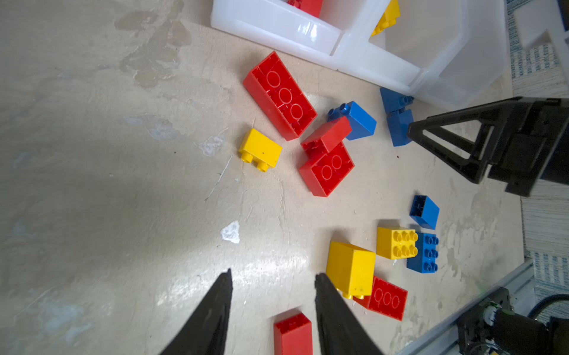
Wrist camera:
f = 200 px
If a sheet were pulled sideways across the picture so it covered the red lego at x=269, y=83 before the yellow brick at x=396, y=240, which side would it come from, left or right?
=> left
In pixel coordinates with the origin at the top-left and y increasing downward, which has the larger y value: the yellow brick at x=396, y=240 or the red lego at x=269, y=83?
=> the yellow brick
If this photo is mirrored horizontally, which side of the blue square lego at x=423, y=263 will the small yellow lego at x=259, y=149 be on, right or left?
=> right
Under the convention that brightness falls off with distance from the lens in a depth image, which object shows up more brightly, the blue square lego at x=423, y=263 or the small yellow lego at x=259, y=149?
=> the small yellow lego
To set a cup at the far left of the pair in the image, next to which object should it go, the blue square lego at x=423, y=263 or the small yellow lego at x=259, y=149?
=> the small yellow lego
Would the yellow brick at x=396, y=240 sit on the left once the photo is rotated through 180 degrees?
=> yes
